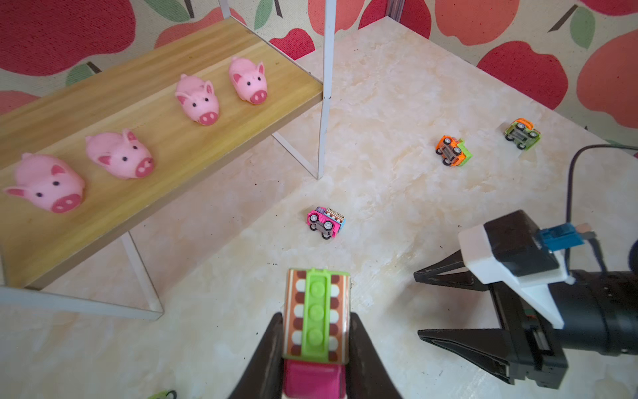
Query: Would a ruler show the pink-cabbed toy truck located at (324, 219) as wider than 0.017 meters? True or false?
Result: true
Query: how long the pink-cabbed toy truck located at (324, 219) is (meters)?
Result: 0.047
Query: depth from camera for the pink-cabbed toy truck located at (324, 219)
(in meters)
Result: 0.314
